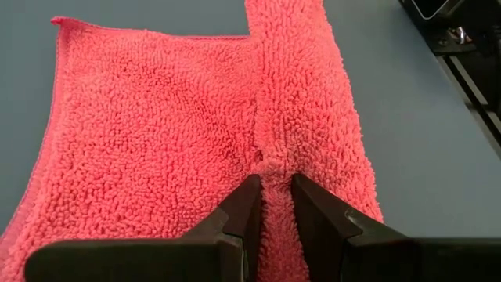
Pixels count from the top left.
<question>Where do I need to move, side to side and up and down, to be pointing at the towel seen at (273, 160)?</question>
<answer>left: 0.001 metres, up: 0.012 metres</answer>
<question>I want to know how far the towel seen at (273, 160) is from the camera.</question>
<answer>0.106 metres</answer>
